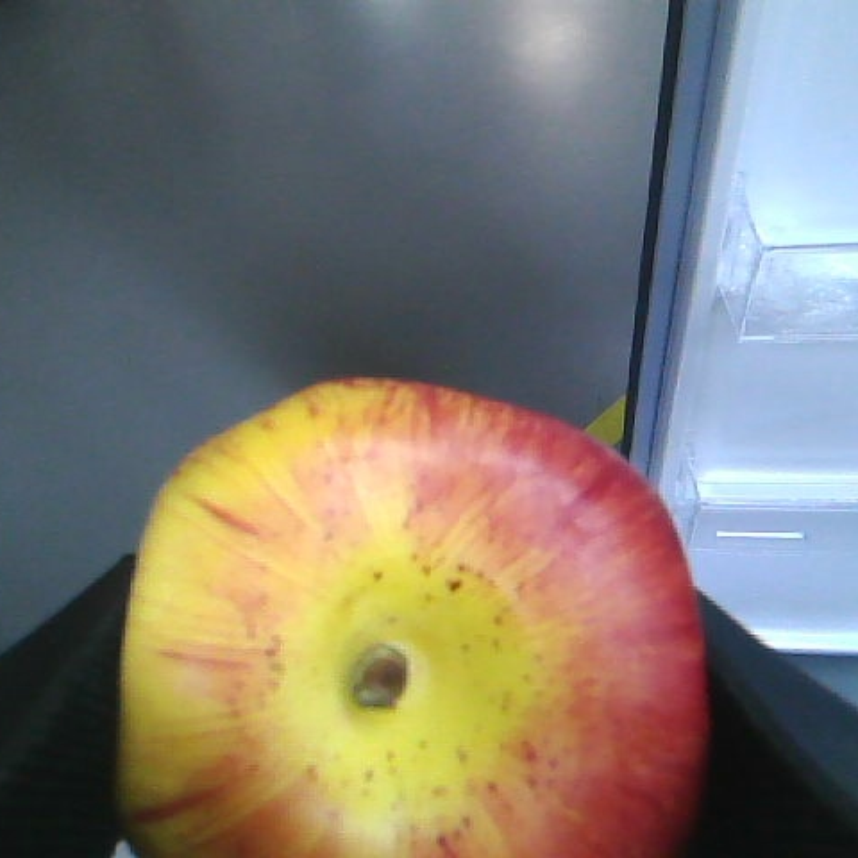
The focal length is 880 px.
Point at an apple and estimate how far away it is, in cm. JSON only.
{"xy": [412, 646], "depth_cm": 9.2}
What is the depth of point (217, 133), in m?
2.209
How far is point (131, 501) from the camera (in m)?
1.465
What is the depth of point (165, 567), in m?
0.094
